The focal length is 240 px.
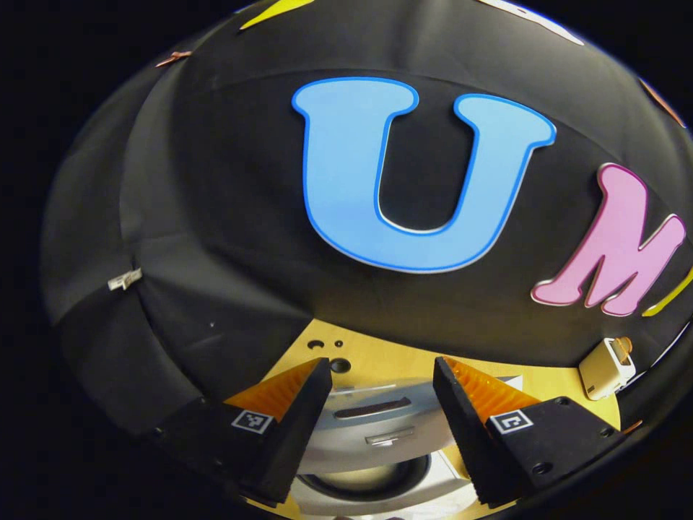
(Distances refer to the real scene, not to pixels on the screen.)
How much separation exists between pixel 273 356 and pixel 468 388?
74.4 centimetres

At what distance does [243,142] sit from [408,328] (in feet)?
1.790

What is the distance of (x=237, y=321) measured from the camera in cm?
62.3

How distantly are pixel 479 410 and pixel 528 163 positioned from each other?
0.305m

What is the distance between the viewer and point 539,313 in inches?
12.87

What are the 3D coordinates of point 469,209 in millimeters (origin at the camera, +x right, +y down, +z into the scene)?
(161, -79, 269)

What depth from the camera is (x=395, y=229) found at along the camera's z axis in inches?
12.80

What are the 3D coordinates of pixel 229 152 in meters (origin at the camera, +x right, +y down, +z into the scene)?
(-0.220, -0.218, 0.338)

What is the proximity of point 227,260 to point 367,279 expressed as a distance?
34.5 centimetres

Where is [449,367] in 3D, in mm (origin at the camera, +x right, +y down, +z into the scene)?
(63, 78, 121)

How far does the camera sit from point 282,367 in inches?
20.27

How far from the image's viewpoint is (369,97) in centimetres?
22.5

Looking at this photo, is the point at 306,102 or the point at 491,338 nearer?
the point at 306,102

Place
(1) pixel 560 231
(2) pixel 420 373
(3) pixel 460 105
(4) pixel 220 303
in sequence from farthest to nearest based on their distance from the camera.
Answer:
(4) pixel 220 303
(2) pixel 420 373
(1) pixel 560 231
(3) pixel 460 105

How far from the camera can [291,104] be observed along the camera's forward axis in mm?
259

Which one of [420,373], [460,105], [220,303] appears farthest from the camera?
[220,303]

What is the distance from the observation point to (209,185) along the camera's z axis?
15.63 inches

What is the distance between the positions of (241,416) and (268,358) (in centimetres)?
73.7

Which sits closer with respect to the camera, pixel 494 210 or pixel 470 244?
pixel 494 210

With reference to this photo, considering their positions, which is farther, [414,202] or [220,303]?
[220,303]

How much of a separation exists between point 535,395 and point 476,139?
72.9 cm

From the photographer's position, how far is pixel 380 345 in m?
0.601

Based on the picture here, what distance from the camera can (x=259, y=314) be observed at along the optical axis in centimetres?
62.6
